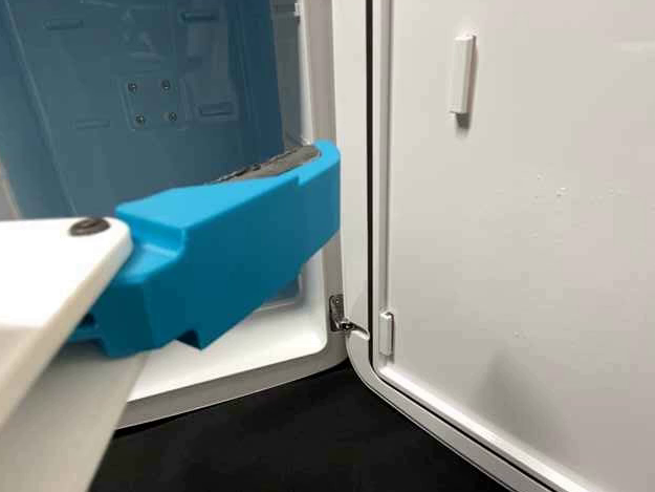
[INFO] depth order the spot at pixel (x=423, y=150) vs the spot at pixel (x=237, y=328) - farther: The spot at pixel (x=237, y=328).
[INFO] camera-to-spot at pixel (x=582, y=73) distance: 19 centimetres.
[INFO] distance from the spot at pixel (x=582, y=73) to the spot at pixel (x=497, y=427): 20 centimetres.
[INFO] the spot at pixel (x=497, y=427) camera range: 28 centimetres.
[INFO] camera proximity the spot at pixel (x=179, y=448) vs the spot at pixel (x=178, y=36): The spot at pixel (x=179, y=448).
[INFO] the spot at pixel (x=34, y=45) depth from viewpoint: 39 centimetres.
